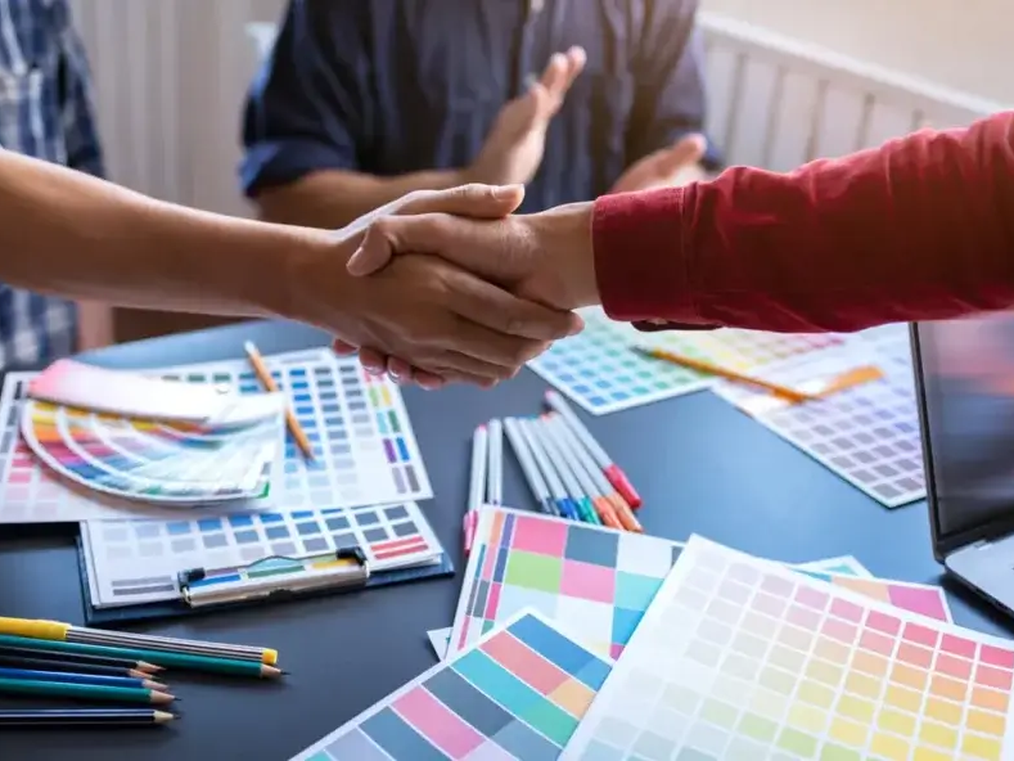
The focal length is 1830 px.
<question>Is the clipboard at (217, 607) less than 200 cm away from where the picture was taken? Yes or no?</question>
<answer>Yes.</answer>
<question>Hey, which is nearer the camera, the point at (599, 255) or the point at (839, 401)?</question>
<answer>The point at (599, 255).</answer>
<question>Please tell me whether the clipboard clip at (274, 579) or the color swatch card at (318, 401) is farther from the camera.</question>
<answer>The color swatch card.</answer>
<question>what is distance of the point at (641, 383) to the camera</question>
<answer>135.2 cm.</answer>
